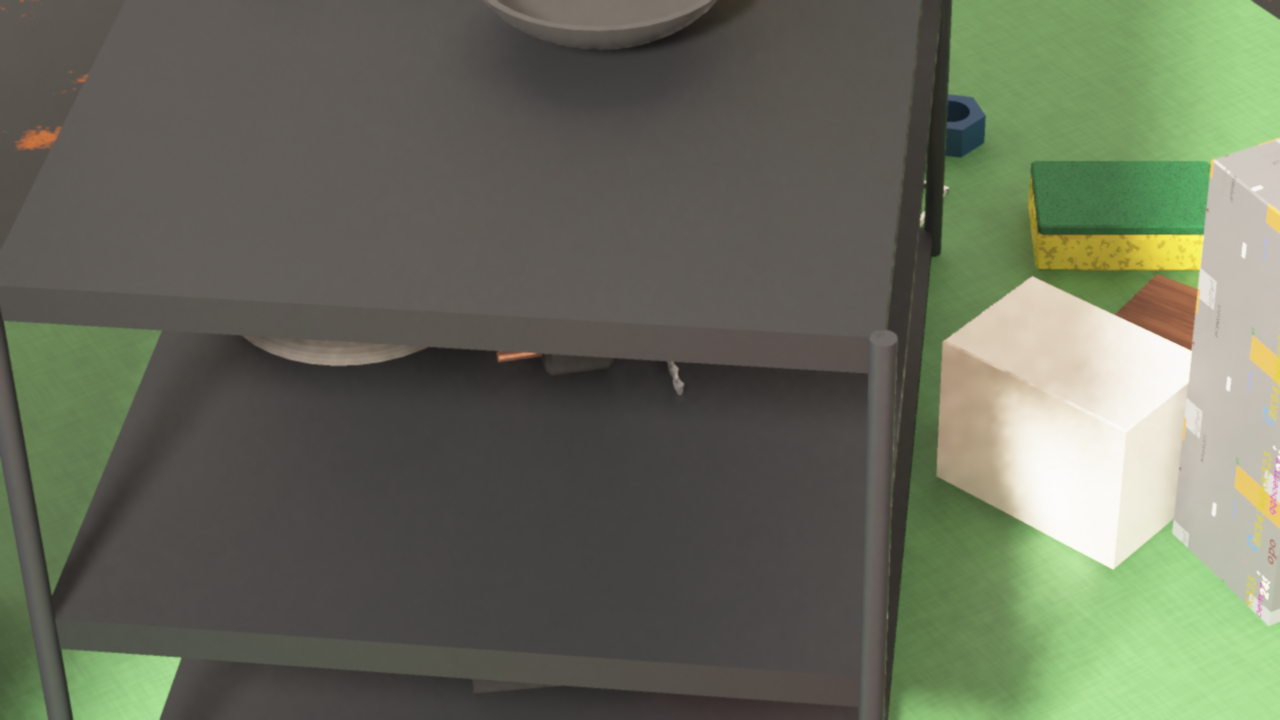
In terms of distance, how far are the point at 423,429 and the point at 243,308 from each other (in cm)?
18.7

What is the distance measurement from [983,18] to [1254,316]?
49.4cm

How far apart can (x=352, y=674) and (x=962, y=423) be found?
0.955ft

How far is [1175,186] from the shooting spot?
1550 mm

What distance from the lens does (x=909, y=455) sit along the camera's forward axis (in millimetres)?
1408

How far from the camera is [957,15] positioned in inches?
68.34

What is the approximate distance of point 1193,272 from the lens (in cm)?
153.9

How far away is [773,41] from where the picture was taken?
1140 millimetres

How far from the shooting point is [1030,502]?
1382 millimetres

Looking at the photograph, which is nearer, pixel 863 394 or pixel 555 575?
pixel 555 575

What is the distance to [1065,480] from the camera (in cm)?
136.0

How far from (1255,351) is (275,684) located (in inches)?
16.53

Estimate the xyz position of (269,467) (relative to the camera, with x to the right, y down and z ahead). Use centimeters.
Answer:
(-13.8, 4.0, 118.1)

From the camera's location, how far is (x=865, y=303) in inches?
39.81

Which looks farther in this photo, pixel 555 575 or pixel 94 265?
pixel 555 575

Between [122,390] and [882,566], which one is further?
[122,390]

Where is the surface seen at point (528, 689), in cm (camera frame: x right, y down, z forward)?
(-4.5, 13.4, 129.2)
